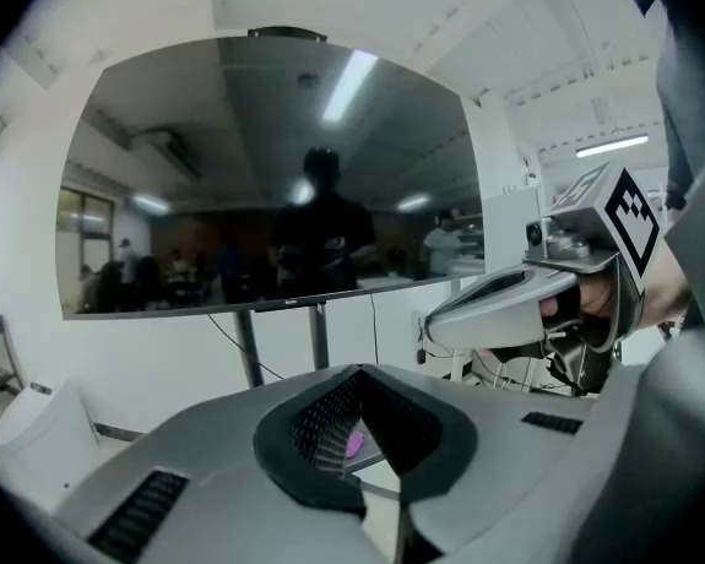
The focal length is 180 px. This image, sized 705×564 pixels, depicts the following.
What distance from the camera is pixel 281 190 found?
1.072 ft

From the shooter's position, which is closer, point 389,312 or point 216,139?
point 216,139

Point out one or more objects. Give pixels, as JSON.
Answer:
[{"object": "purple cloth", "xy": [354, 444]}]

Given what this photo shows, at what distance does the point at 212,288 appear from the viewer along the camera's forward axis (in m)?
0.31

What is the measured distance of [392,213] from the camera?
41.3 centimetres

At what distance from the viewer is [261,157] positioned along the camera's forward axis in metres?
0.30

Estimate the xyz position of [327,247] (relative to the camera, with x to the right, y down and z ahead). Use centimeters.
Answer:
(-5.0, -7.1, 37.1)

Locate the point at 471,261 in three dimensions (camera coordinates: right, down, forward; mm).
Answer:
(382, -62, 525)

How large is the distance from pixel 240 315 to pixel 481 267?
0.76m

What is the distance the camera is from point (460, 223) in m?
0.49

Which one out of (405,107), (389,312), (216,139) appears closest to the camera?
(216,139)

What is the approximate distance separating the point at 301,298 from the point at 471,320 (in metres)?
0.32

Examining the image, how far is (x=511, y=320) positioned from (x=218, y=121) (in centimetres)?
53.7

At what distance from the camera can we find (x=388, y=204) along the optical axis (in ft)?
1.33

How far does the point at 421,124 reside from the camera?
1.362 ft

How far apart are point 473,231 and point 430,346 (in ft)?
3.19

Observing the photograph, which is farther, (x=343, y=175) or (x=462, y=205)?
(x=462, y=205)

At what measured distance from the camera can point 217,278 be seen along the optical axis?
308 millimetres
